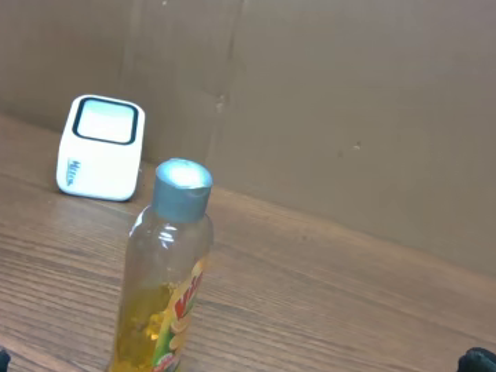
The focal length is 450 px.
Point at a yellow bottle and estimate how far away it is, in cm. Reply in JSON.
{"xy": [171, 233], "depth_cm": 24.0}
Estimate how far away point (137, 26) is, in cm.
59.8
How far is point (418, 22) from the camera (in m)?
0.522
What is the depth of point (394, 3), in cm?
52.1
